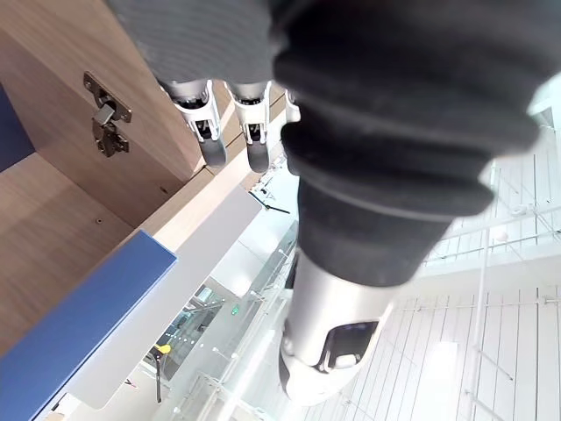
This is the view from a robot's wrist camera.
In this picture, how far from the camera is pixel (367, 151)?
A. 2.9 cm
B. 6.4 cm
B. 6.4 cm

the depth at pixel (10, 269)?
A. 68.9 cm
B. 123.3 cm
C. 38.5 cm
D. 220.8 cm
C. 38.5 cm

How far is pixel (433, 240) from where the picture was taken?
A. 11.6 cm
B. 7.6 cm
B. 7.6 cm

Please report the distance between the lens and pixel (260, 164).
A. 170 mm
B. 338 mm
A. 170 mm

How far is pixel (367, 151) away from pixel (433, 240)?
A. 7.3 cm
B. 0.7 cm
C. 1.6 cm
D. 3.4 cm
D. 3.4 cm

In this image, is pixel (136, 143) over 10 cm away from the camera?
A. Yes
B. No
A. Yes

